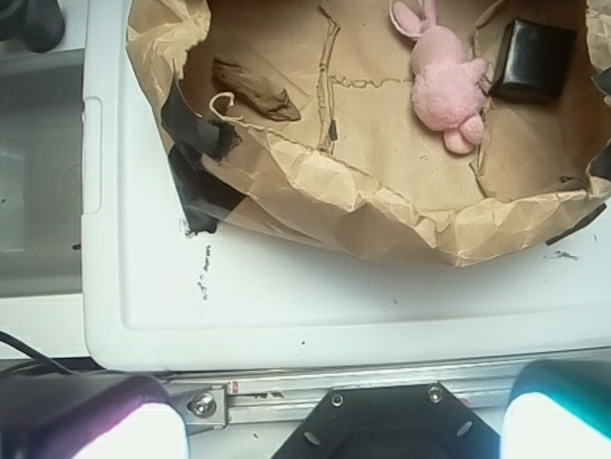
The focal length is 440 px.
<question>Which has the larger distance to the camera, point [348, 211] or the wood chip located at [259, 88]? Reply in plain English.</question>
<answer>In this photo, of point [348, 211] and the wood chip located at [259, 88], the more distant one is the wood chip located at [259, 88].</answer>
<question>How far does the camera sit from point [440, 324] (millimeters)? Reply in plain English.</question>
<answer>From the lens, point [440, 324] is about 279mm away.</answer>
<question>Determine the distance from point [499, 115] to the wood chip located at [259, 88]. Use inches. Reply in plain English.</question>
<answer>The estimated distance from the wood chip located at [259, 88] to point [499, 115] is 6.3in.</answer>
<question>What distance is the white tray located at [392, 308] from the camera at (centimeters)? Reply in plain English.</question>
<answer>Measured from the camera, the white tray located at [392, 308] is 28.3cm away.</answer>
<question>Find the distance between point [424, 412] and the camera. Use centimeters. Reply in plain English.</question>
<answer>Point [424, 412] lies at roughly 26.1cm from the camera.</answer>
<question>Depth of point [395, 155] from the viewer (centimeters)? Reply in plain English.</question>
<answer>From the viewpoint of this photo, point [395, 155] is 29.4cm away.</answer>
